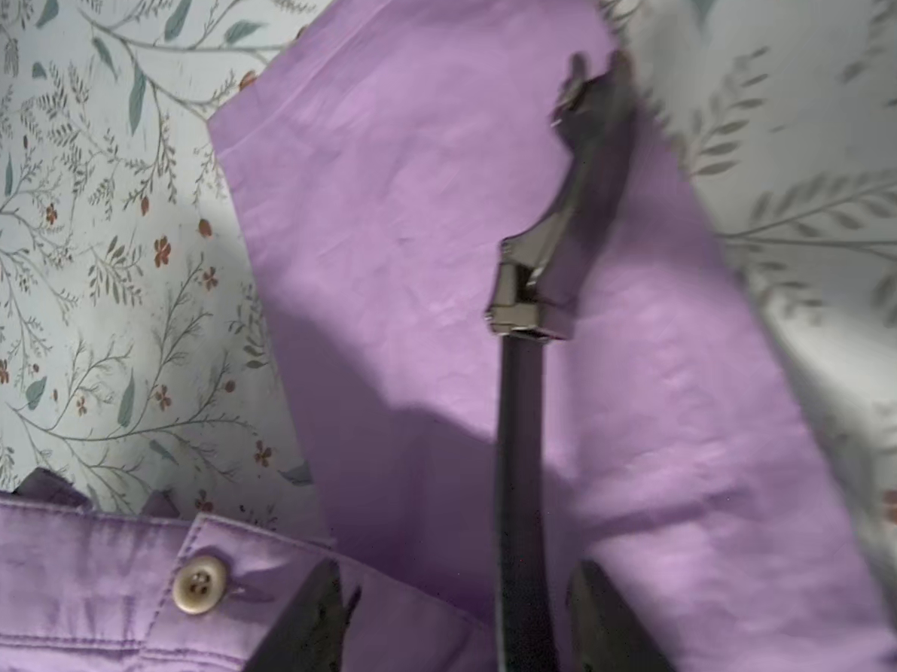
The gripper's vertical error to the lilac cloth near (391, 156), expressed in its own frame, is 4.3 cm up.
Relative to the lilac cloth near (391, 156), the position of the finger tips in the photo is lower.
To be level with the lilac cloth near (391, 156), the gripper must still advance 15.3 cm.
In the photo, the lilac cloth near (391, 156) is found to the left of the gripper.
